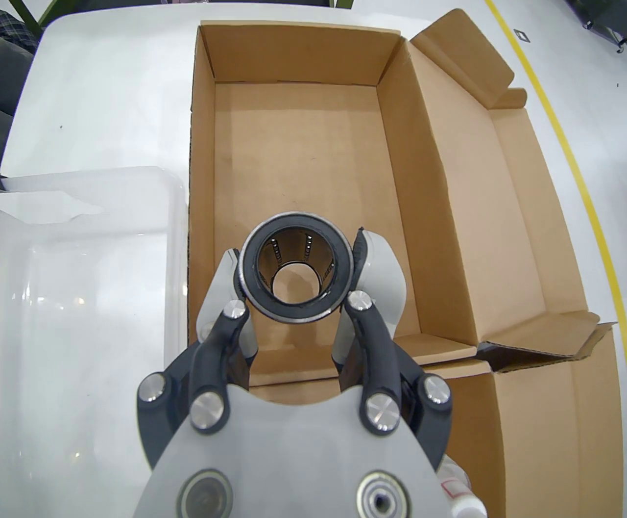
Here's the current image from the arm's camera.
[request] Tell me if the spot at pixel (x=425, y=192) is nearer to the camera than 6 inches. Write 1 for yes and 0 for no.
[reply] 0
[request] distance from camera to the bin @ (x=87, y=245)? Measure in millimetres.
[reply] approx. 221 millimetres
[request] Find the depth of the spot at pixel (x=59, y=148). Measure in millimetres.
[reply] approx. 239 millimetres
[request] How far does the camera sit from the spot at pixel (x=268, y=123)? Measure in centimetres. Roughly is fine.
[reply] approx. 27 centimetres
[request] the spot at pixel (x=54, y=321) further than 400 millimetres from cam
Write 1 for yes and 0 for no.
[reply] 0
